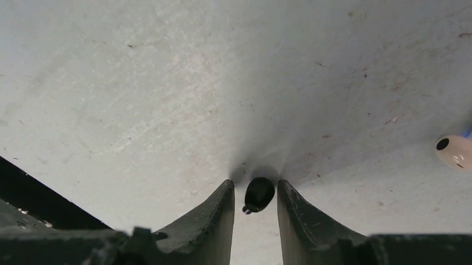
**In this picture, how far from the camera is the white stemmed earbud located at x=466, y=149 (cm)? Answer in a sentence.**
The range from the camera to the white stemmed earbud located at x=466, y=149 is 11.5 cm.

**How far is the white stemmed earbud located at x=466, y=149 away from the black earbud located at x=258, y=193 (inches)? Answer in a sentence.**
The Euclidean distance from the white stemmed earbud located at x=466, y=149 to the black earbud located at x=258, y=193 measures 3.8 in.

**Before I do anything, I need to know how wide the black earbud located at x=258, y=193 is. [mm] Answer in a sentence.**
The black earbud located at x=258, y=193 has a width of 15 mm.

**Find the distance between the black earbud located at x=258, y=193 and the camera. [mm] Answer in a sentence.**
In this image, the depth of the black earbud located at x=258, y=193 is roughly 143 mm.

